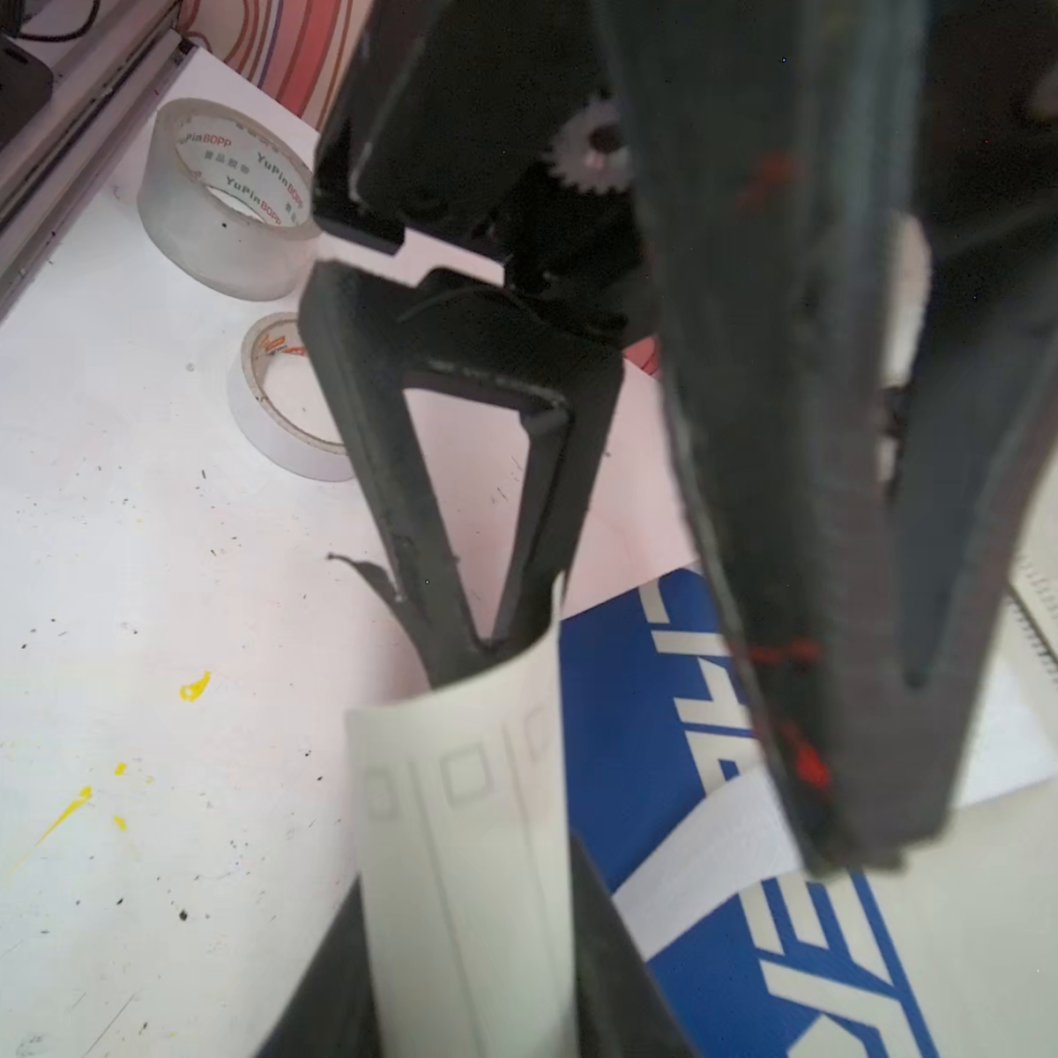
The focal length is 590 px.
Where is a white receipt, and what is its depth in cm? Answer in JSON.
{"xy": [506, 960], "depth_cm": 6.9}
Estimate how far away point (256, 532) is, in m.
0.294
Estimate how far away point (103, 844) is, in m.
0.206
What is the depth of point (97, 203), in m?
0.325
